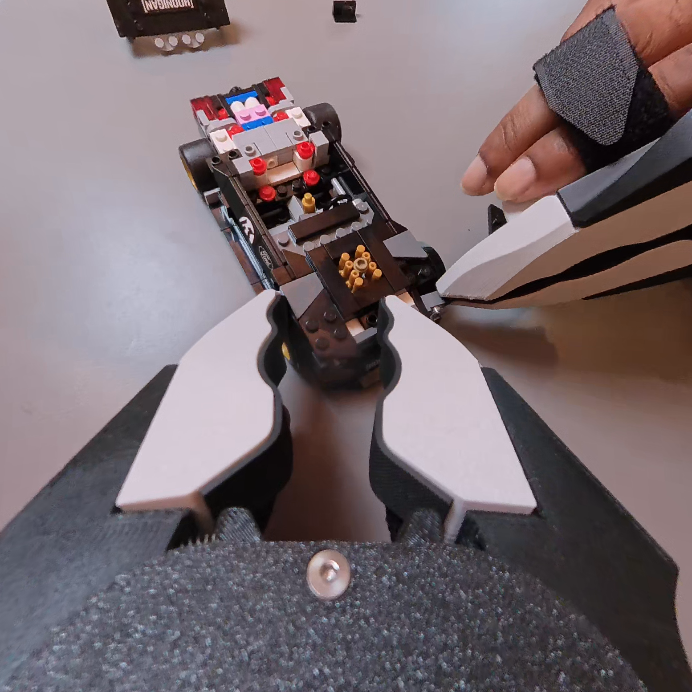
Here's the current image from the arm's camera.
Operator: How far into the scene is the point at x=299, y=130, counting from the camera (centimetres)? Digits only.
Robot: 16.5
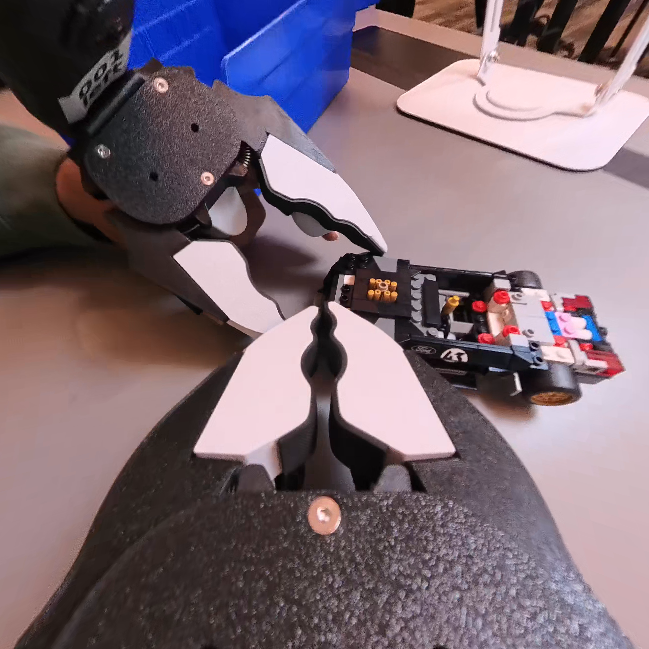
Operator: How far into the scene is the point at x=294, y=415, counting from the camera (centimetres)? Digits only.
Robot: 7.3
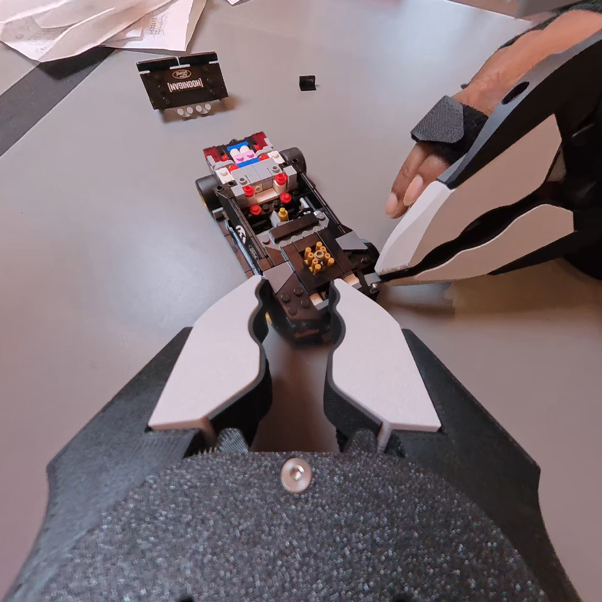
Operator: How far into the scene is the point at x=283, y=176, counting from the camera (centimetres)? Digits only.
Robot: 17.3
